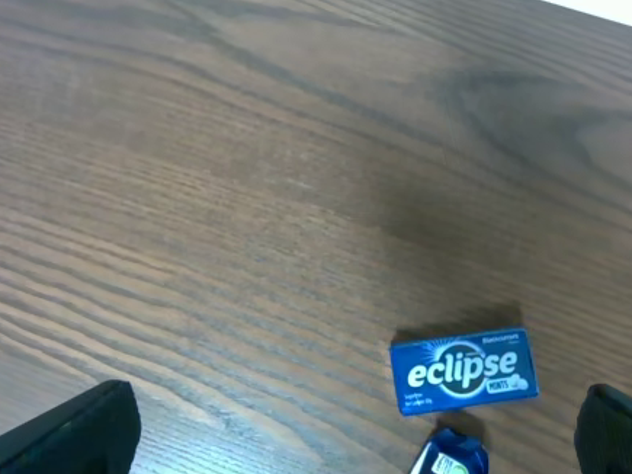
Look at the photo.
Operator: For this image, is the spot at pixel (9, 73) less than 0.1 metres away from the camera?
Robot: no
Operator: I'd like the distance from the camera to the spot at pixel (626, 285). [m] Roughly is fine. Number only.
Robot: 0.28
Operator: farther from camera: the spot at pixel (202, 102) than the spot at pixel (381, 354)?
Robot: yes
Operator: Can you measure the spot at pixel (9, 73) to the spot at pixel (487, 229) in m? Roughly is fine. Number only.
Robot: 0.34
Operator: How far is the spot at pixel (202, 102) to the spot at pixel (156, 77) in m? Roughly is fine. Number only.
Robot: 0.04
